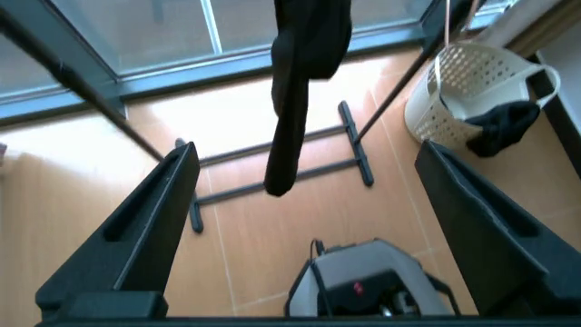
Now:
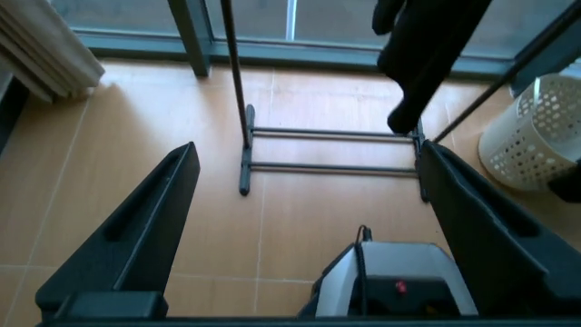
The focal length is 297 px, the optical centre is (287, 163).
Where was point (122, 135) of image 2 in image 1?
[53, 208]
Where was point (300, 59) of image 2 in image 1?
[217, 74]
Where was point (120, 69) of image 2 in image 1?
[25, 134]
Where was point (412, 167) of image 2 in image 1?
[351, 157]
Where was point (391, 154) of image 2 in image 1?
[328, 149]
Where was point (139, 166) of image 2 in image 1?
[83, 235]
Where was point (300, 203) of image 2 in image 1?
[255, 223]
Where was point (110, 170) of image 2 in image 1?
[52, 249]
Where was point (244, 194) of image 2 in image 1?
[199, 232]
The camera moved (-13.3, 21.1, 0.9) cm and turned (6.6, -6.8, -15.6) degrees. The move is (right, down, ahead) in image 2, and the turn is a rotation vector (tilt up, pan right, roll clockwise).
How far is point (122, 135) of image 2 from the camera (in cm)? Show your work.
In image 1: (53, 208)
Lens distortion: small
Without the rotation = (53, 208) rotated by (-6.6, 6.8, 15.6) degrees = (95, 182)
Disparity in y = 182 - 135 = 47 px
Pixels from centre = 182 - 163 = 19 px
Depth = (focal length * move down - pixels from centre * move ahead) / disparity = (297 * 21.1 - 19 * 0.9) / 47 = (6266.7 - 17.1) / 47 = 6249.6 / 47 = 133.0 cm
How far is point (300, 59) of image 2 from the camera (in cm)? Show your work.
In image 1: (217, 74)
Lens distortion: small
Without the rotation = (217, 74) rotated by (-6.6, 6.8, 15.6) degrees = (275, 101)
Disparity in y = 101 - 59 = 42 px
Pixels from centre = 101 - 163 = -62 px
Depth = (focal length * move down - pixels from centre * move ahead) / disparity = (297 * 21.1 - (-62) * 0.9) / 42 = (6266.7 - (-55.8)) / 42 = 6322.5 / 42 = 150.5 cm
